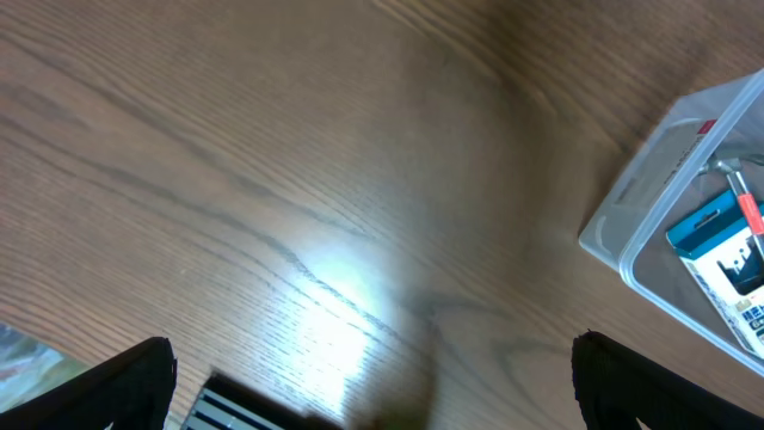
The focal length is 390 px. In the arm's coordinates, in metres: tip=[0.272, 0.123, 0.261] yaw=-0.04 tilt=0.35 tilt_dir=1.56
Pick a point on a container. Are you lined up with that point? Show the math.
Container: at (714, 118)
Spot straight below the gripper: (385, 219)
Offset right in the image ≈ 0.231 m
Offset up in the image ≈ 0.086 m
Image right, in the arm's axes = (cos(yaw), sin(yaw)) = (cos(-0.04), sin(-0.04)) = (0.999, -0.040)
Image up, in the arm's axes = (-sin(yaw), cos(yaw)) = (0.040, 0.999)
Move = offset right * image right + offset up * image up = 0.231 * (0.999, -0.040) + 0.086 * (0.040, 0.999) = (0.234, 0.077) m
Goal = tip + move = (0.272, 0.123) + (0.234, 0.077) = (0.506, 0.200) m
Length of the move = sqrt(0.234^2 + 0.077^2) = 0.246 m
Lined up (within 0.02 m)? 0.246 >= 0.02, so no
